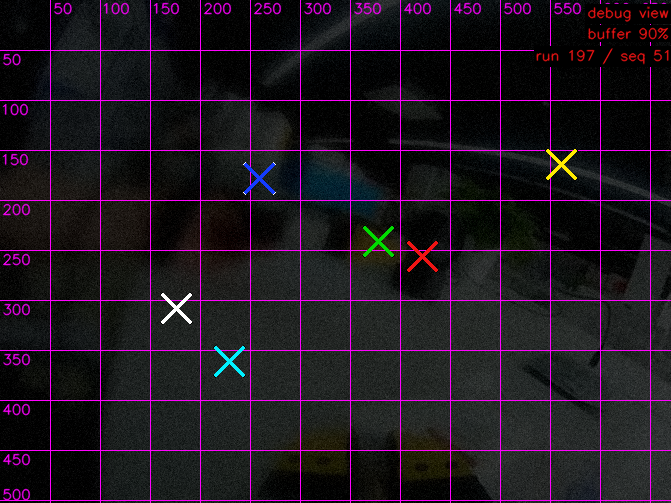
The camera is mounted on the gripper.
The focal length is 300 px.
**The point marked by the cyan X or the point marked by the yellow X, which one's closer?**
It's the point marked by the cyan X.

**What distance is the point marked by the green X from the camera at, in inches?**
Looks like 9.2 inches.

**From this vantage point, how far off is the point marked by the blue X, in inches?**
Its depth is about 8.7 inches.

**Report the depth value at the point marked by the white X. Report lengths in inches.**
About 7.4 inches from the camera.

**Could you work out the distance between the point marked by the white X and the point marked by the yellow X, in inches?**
Roughly 176.0 inches.

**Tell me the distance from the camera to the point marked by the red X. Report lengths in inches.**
The point marked by the red X sits about 16.2 inches away.

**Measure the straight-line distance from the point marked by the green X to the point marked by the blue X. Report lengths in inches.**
It's about 4.2 inches.

